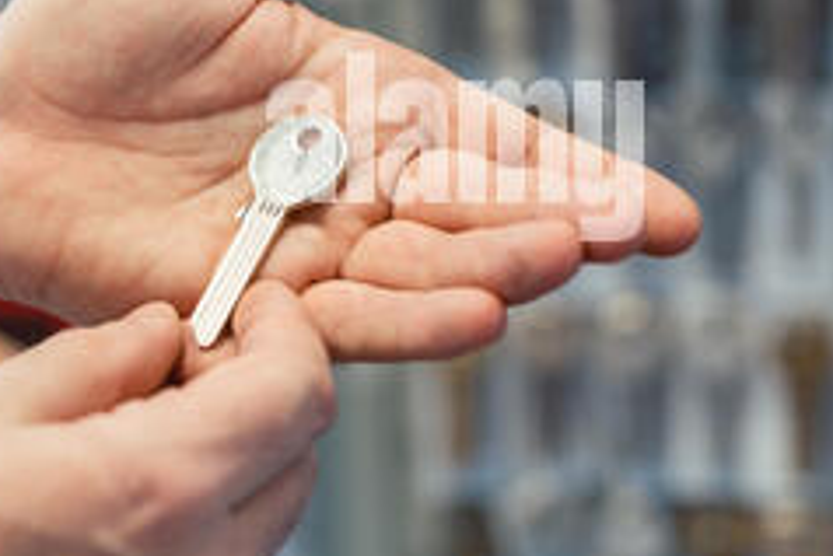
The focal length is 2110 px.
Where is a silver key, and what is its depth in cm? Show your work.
Pixel: (274, 197)
Edge pixels: (197, 340), (320, 117)
Apparent size = sqrt((320 - 197)^2 + (340 - 117)^2) = 255 px
Actual size: about 5.5 cm
Depth = focal length * actual size / apparent size = 2110 * 5.5 / 255 = 45.5 cm
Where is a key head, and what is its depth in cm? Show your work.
Pixel: (299, 159)
Edge pixels: (253, 187), (341, 131)
Apparent size = sqrt((341 - 253)^2 + (187 - 131)^2) = 104 px
Actual size: about 2.2 cm
Depth = focal length * actual size / apparent size = 2110 * 2.2 / 104 = 44.6 cm
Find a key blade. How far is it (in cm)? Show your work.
Pixel: (236, 271)
Edge pixels: (197, 344), (271, 201)
Apparent size = sqrt((271 - 197)^2 + (344 - 201)^2) = 161 px
Actual size: about 3.4 cm
Depth = focal length * actual size / apparent size = 2110 * 3.4 / 161 = 44.6 cm
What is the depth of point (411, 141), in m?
0.464
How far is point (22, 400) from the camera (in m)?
0.399
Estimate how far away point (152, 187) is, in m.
0.464
